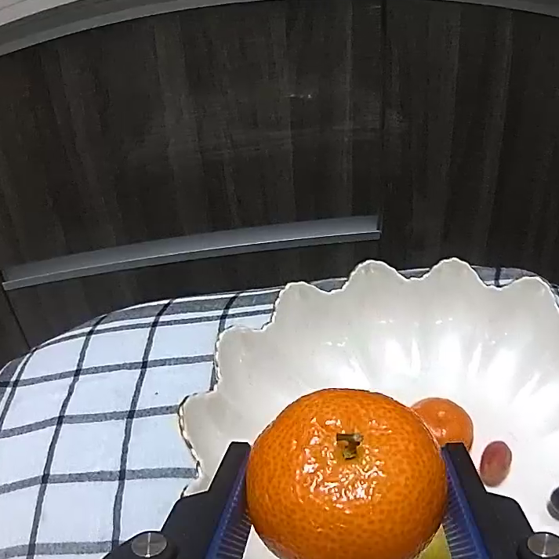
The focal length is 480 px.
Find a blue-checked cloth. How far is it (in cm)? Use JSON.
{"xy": [78, 426], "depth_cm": 31.4}
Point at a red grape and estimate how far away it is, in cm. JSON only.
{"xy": [497, 462], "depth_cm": 27.1}
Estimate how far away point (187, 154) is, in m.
0.566
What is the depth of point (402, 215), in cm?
68.4
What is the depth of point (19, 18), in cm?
37.7
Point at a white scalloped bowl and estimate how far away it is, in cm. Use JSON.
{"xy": [509, 340], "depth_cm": 33.7}
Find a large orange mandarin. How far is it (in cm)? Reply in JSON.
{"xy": [346, 485], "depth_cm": 8.9}
